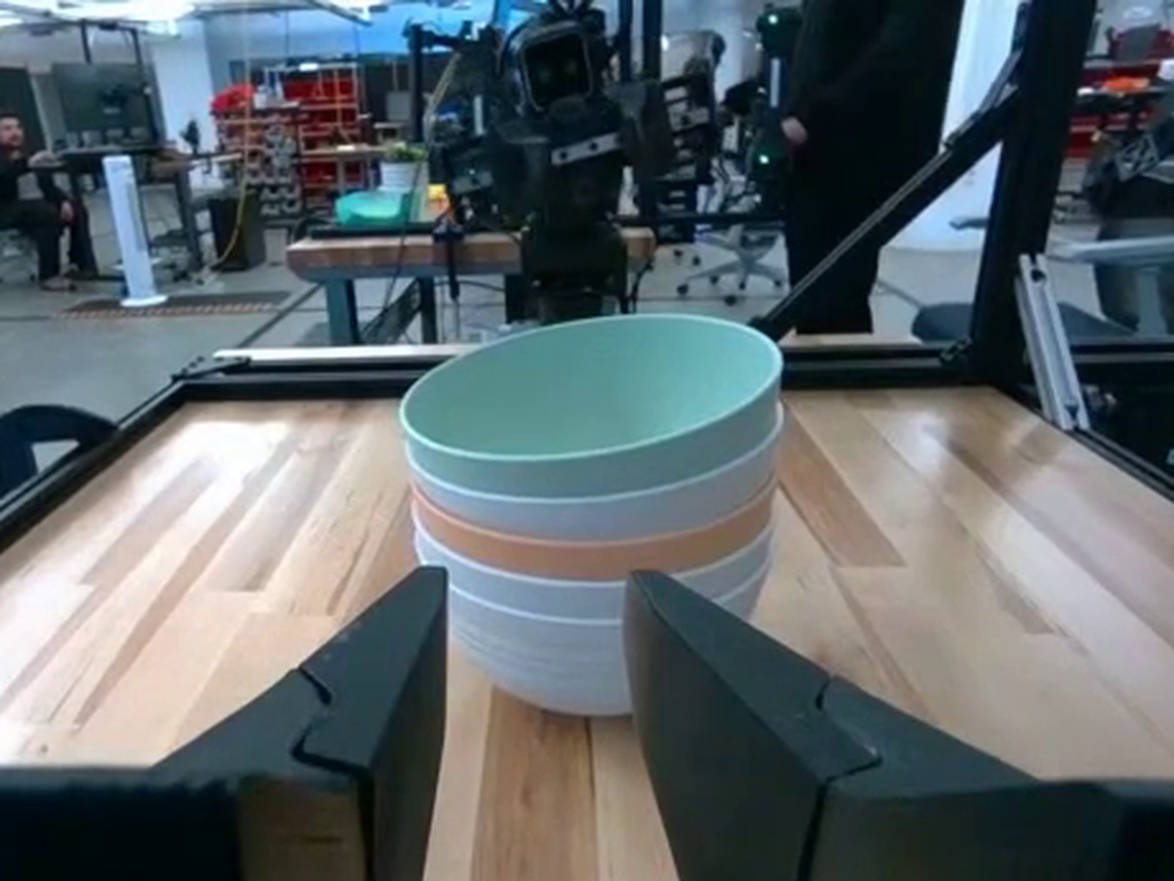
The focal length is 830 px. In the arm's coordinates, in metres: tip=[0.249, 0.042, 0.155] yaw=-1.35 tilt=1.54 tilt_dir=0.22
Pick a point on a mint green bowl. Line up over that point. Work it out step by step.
Mint green bowl: at (595, 399)
Going straight down, the gripper lands: below the picture
Error right in the picture ≈ 0.043 m
Error up in the picture ≈ 0.286 m
Picture right, in the arm's axes = (cos(yaw), sin(yaw)) = (cos(-1.35), sin(-1.35)) = (0.219, -0.976)
Picture up, in the arm's axes = (-sin(yaw), cos(yaw)) = (0.976, 0.219)
Move = error right × picture right + error up × picture up = 0.043 × (0.219, -0.976) + 0.286 × (0.976, 0.219) = (0.289, 0.021) m
Goal = tip + move = (0.249, 0.042) + (0.289, 0.021) = (0.538, 0.063) m
Distance to move = √(0.289² + 0.021²) = 0.290 m
Lined up before moving (within 0.02 m)? 0.290 ≥ 0.02, so no
